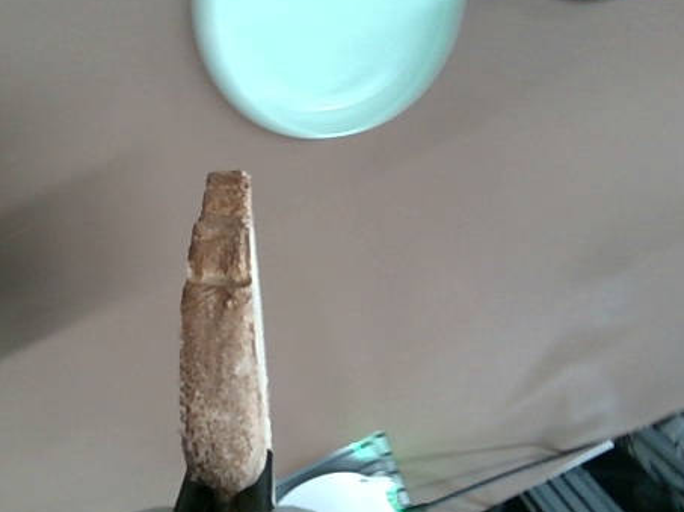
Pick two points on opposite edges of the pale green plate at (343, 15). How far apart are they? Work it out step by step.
Actual size ≈ 21.4 cm
Endpoints: (194, 15), (461, 15)
Apparent size = 461 − 194 = 267 px
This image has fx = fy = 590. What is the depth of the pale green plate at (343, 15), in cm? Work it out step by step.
Distance from the camera = focal length × actual size / apparent size = 590 × 21.4 / 267 = 47.3 cm
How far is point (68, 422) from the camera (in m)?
0.573
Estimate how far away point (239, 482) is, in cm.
13.3
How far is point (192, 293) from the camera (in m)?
0.138
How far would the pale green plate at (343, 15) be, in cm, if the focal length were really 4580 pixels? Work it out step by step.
Distance from the camera = focal length × actual size / apparent size = 4580 × 21.4 / 267 = 367.1 cm
